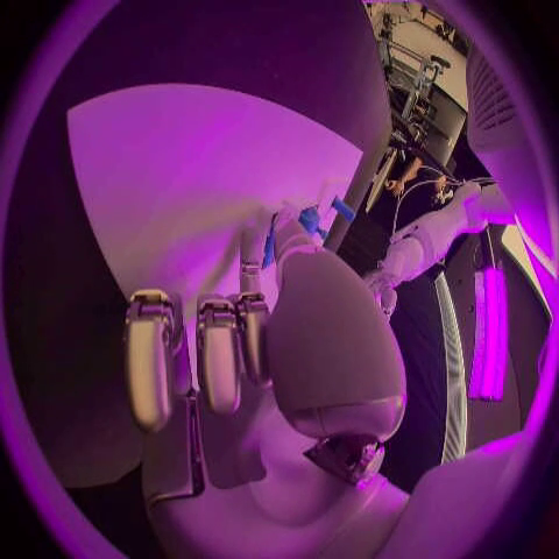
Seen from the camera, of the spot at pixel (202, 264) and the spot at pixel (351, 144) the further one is the spot at pixel (351, 144).
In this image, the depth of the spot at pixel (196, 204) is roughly 3 inches.
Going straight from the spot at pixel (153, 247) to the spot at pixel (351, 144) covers 11 inches.
